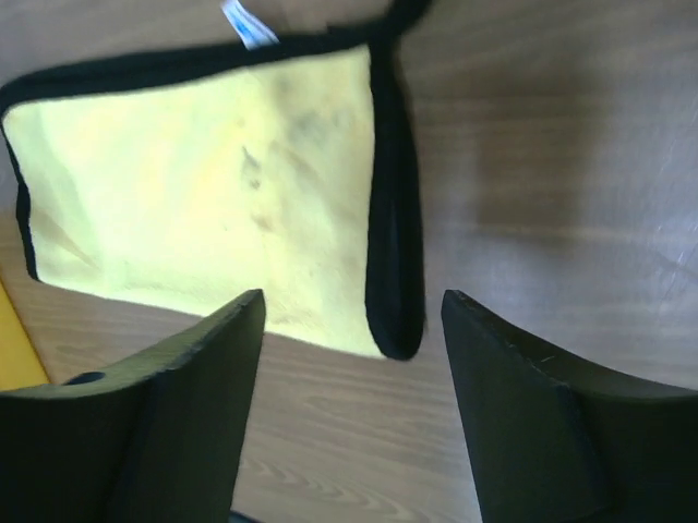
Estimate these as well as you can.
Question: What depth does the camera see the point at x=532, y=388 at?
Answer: 78 mm

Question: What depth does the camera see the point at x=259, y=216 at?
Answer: 232 mm

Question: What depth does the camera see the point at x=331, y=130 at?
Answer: 196 mm

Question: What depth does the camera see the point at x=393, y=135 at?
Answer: 184 mm

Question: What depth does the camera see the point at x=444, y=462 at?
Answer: 235 mm

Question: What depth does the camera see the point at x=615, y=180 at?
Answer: 153 mm

